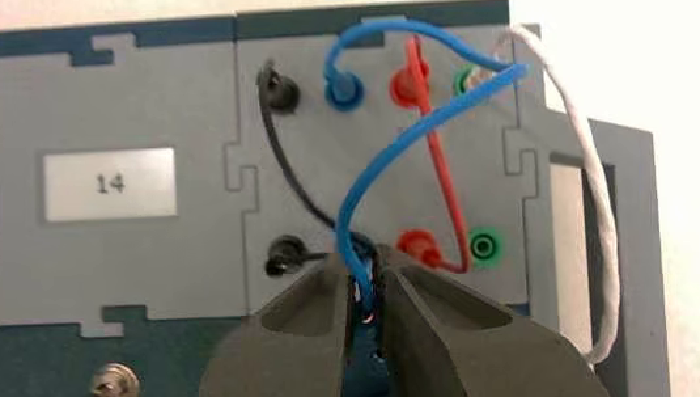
<question>Point column 556, row 203 and point column 338, row 291: which is further from the camera? Answer in JSON.</question>
<answer>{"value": "point column 556, row 203"}</answer>
<question>Find the distance between point column 338, row 291 and the black plug located at column 281, row 257. Give it in cm. Answer in JSON.</question>
<answer>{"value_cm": 9.4}</answer>
<question>the camera and the black plug located at column 281, row 257 more than 11 cm apart? Answer in JSON.</question>
<answer>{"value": true}</answer>
<question>Is it the case that point column 503, row 288 lies farther from the camera than point column 178, row 3? Answer in JSON.</question>
<answer>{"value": false}</answer>
<question>Say the depth of point column 448, row 96. Give it in cm. Answer in JSON.</question>
<answer>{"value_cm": 20.0}</answer>
<question>Kindly provide the distance between point column 503, row 288 and point column 448, row 96. Give it in cm. Answer in JSON.</question>
<answer>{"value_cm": 7.1}</answer>
